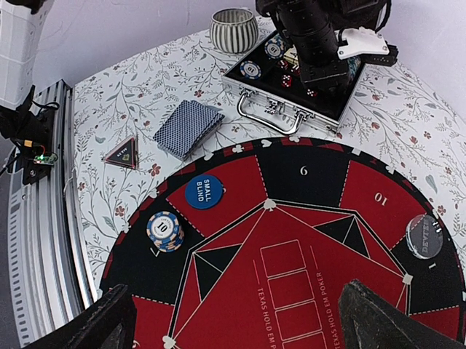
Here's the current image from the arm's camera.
Q1. In a left-to-right scan of the image, is the black triangular marker at [121, 153] met before or after the midpoint?
A1. before

Q2. With a dark bar growing down from the image's top, would the striped cup at [234, 28] stay uncovered longer than the blue blind button at [204, 191]?
A2. no

Q3. If a scanner swept across the photo starting from its left edge, which would it reach first, the blue blind button at [204, 191] or the black triangular marker at [121, 153]?
A3. the black triangular marker

